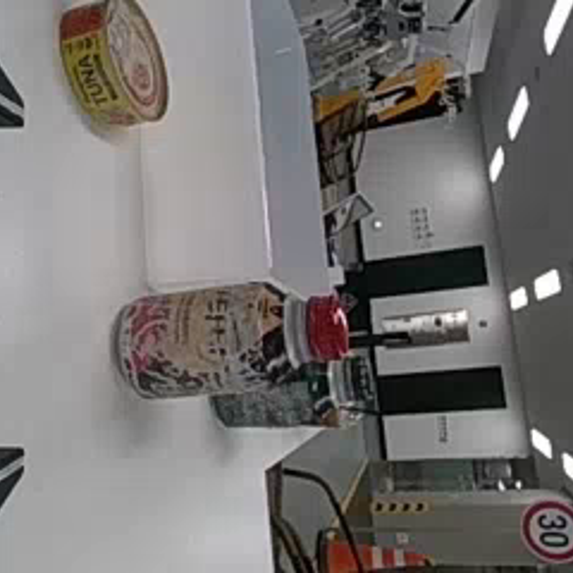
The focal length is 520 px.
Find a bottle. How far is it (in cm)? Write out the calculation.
Position in the image: (213, 340)
Opposite edges: (119, 354), (344, 325)
Apparent size = √((344 − 119)² + (354 − 325)²) = 227 px
Actual size ≈ 14.1 cm
Depth = focal length × actual size ÷ apparent size = 520 × 14.1 ÷ 227 = 32.3 cm
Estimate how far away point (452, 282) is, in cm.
632.9
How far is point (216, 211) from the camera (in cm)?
36.8
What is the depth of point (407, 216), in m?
6.531
